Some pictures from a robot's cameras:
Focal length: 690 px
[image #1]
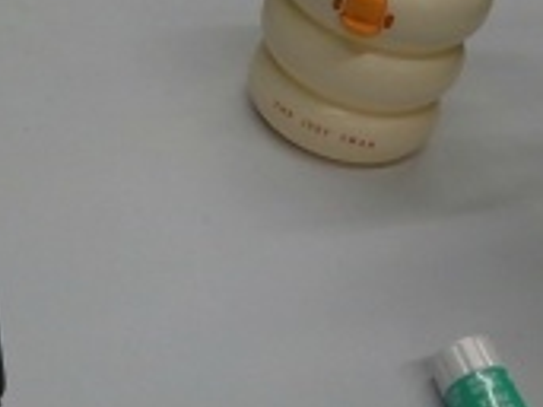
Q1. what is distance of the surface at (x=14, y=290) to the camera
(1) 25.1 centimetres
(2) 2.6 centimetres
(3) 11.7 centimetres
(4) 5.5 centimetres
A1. (1) 25.1 centimetres

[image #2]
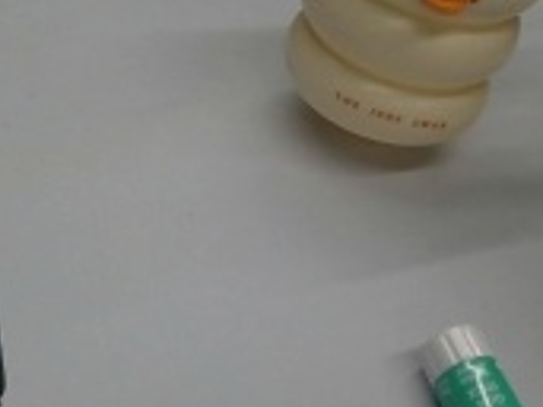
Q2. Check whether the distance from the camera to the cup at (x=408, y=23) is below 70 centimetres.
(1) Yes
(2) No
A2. (1) Yes

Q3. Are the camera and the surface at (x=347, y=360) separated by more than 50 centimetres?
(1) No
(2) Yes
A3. (1) No

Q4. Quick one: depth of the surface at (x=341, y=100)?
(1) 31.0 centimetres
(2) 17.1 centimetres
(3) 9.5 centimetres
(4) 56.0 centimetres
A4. (1) 31.0 centimetres

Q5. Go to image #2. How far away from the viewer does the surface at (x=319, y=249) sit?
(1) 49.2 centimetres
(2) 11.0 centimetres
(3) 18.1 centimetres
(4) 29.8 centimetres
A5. (4) 29.8 centimetres

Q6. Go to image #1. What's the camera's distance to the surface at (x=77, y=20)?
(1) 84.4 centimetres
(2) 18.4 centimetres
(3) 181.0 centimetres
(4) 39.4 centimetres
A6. (4) 39.4 centimetres

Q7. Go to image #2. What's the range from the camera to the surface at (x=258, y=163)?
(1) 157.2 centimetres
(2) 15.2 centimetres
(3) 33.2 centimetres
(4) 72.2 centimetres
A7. (3) 33.2 centimetres

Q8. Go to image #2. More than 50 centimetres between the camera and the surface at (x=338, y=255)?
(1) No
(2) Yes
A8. (1) No

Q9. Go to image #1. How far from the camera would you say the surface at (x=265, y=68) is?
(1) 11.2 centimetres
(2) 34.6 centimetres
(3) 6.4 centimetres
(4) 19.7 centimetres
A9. (2) 34.6 centimetres

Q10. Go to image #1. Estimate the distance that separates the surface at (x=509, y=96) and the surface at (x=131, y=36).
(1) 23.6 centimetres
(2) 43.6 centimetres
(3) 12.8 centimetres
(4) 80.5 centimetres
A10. (1) 23.6 centimetres

